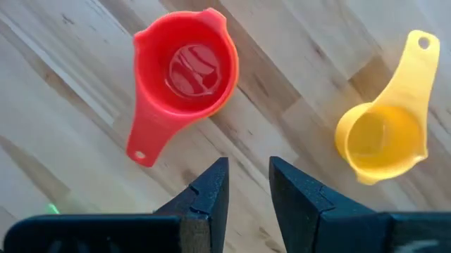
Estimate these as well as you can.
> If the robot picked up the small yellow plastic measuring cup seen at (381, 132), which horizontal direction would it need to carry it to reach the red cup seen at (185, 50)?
left
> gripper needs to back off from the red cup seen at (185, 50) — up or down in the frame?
down
